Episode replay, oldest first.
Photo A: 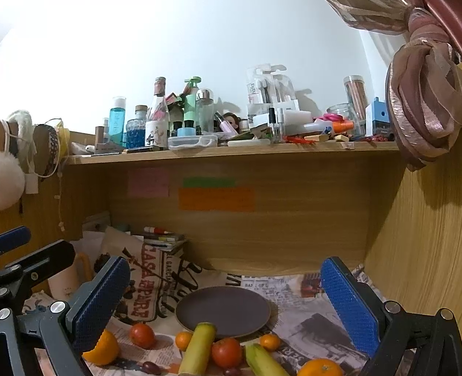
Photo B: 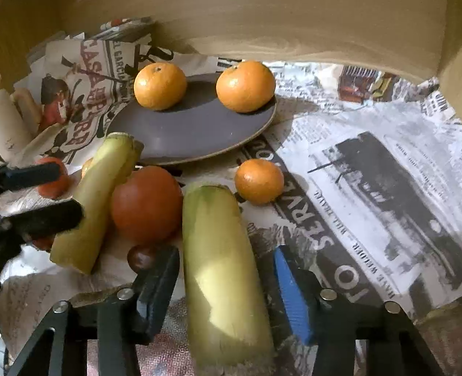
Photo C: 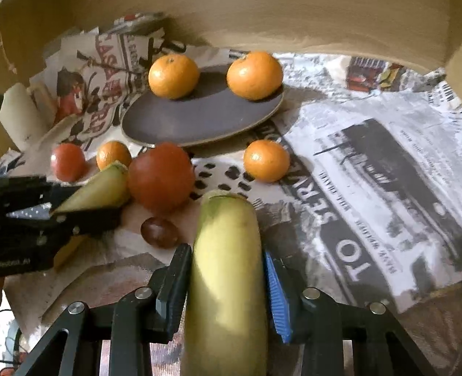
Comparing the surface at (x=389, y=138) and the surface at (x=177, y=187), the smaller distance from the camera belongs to the surface at (x=177, y=187).
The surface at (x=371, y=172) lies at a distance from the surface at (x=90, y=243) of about 23.6 cm.
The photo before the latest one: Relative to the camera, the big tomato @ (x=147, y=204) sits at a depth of 12.4 cm.
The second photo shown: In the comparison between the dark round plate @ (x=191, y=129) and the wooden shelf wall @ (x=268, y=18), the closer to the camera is the dark round plate.
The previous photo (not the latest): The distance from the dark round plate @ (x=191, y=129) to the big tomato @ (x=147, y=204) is 13.2 cm.
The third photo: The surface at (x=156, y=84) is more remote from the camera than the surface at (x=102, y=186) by 10.3 cm.
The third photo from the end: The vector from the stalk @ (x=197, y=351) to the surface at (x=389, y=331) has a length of 30.5 cm.
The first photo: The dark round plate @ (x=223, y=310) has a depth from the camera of 43.7 cm.
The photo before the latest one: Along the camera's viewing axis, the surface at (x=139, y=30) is 30.0 cm out.
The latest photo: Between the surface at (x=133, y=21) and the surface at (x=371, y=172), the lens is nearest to the surface at (x=371, y=172).
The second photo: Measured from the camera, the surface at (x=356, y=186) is 16.5 cm away.
